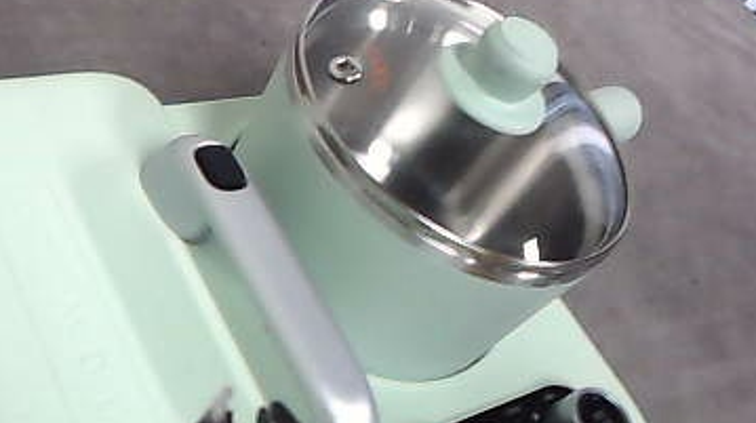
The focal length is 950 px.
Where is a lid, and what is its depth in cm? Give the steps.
Location: (449, 116)
Edge pixels: (303, 27), (623, 221)
Span in the image = √((623 − 303)² + (221 − 27)²) = 374 px
Real span ≈ 15.4 cm
Depth = focal length × real span / span in the image = 950 × 15.4 / 374 = 39.1 cm
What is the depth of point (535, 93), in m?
0.379
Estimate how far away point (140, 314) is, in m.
0.341
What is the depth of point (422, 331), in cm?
38.1
